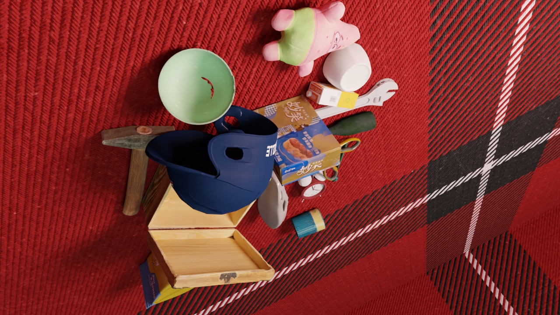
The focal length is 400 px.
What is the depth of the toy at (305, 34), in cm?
85.7
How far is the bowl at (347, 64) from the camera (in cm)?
97.9
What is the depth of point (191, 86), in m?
0.787
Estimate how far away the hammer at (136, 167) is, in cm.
99.2
